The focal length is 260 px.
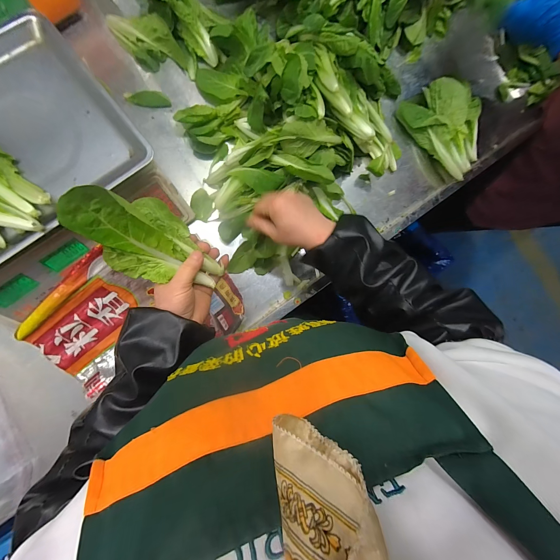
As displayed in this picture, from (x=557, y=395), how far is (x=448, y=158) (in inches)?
18.92

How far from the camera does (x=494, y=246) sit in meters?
1.450

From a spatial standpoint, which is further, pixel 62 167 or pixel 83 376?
pixel 83 376

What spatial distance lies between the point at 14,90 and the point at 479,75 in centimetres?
85.1

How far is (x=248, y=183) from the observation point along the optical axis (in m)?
0.440

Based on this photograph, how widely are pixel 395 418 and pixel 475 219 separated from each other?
30.69 inches

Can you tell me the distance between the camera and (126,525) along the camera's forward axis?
0.157 metres

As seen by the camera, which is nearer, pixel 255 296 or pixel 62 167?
pixel 62 167

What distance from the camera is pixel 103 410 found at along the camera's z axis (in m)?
0.276

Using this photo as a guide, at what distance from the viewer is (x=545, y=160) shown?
54.5 centimetres

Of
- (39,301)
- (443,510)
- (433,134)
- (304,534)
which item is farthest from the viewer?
(433,134)

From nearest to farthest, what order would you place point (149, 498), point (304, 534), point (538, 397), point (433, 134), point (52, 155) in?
point (304, 534), point (149, 498), point (538, 397), point (52, 155), point (433, 134)

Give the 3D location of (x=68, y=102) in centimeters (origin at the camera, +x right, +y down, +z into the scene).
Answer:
(-28.9, -24.3, 35.2)

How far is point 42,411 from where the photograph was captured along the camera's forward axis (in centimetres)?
44.1

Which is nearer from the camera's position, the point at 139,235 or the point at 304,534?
the point at 304,534

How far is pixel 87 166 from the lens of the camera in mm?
358

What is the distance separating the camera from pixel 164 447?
18.6cm

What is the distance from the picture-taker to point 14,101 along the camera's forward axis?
34.3 centimetres

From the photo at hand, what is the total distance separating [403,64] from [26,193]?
0.710 meters

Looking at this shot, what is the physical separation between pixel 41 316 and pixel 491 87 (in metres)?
0.978

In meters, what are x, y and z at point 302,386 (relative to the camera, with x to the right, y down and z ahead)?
(0.018, 0.087, 0.209)

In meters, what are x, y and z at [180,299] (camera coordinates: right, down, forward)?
(-0.122, 0.024, 0.316)

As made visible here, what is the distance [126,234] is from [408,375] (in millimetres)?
320
